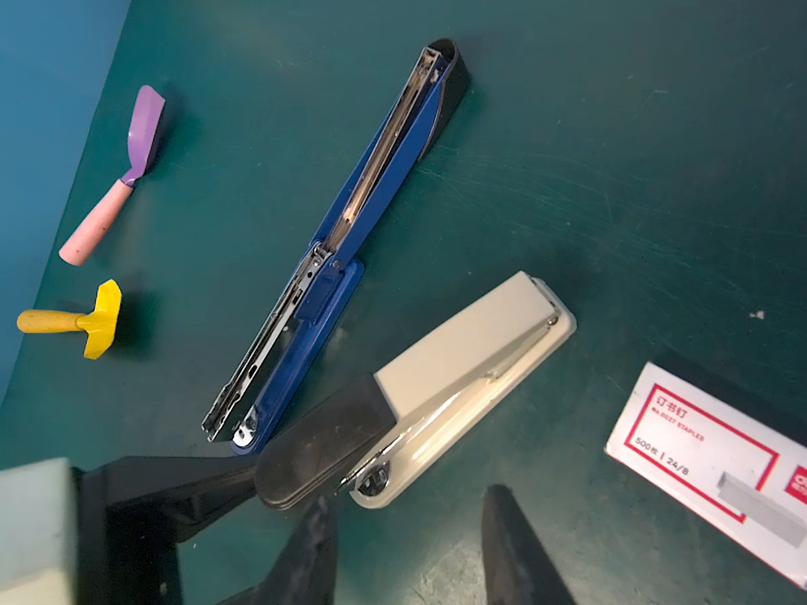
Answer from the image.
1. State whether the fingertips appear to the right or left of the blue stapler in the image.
right
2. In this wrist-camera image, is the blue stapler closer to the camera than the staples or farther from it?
farther
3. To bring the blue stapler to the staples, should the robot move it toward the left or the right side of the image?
right
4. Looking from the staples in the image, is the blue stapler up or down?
up
